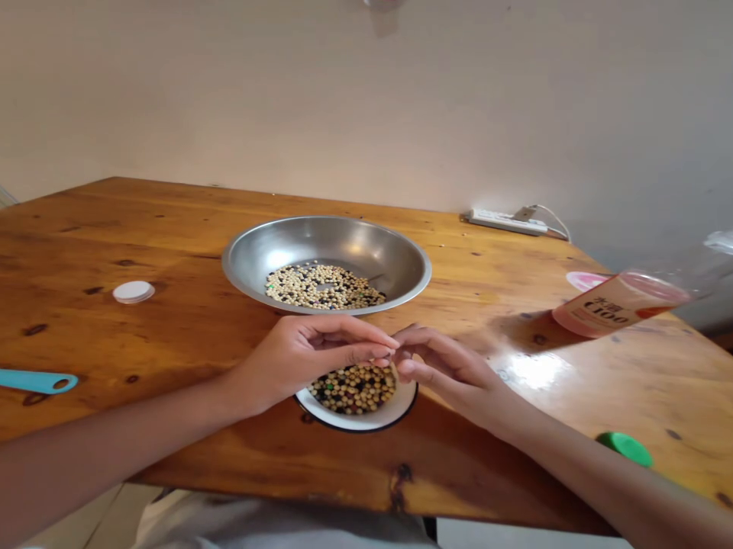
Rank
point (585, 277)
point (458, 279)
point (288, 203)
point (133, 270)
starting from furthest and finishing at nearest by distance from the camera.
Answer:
point (288, 203), point (585, 277), point (458, 279), point (133, 270)

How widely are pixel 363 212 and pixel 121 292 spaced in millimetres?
508

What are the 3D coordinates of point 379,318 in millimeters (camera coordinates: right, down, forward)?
(14, 77, 319)

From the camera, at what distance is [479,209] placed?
2.192 feet

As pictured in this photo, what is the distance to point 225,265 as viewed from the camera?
24.2 centimetres

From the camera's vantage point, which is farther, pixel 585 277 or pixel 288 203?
pixel 288 203

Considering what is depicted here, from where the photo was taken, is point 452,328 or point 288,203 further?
point 288,203

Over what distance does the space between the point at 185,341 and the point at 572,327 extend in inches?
19.28

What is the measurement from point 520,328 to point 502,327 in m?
0.03

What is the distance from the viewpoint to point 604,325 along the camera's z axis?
35.0 cm

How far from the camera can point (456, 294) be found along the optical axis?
39.3cm

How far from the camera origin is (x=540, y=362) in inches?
12.44

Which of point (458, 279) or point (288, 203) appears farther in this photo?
point (288, 203)

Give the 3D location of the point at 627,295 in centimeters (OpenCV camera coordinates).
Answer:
(28.9, 3.1, 31.8)

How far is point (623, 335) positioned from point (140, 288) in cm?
65.6

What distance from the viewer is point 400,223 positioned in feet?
1.92

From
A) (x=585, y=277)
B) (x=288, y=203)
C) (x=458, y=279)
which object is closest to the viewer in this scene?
(x=458, y=279)

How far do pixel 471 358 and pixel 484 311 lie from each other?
0.20m

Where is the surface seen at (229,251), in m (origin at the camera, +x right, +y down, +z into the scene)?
(-0.162, -0.036, 0.260)

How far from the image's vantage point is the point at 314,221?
12.87 inches

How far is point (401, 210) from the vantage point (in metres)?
0.64

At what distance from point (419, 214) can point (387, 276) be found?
14.38 inches

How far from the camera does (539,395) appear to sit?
27.9 cm
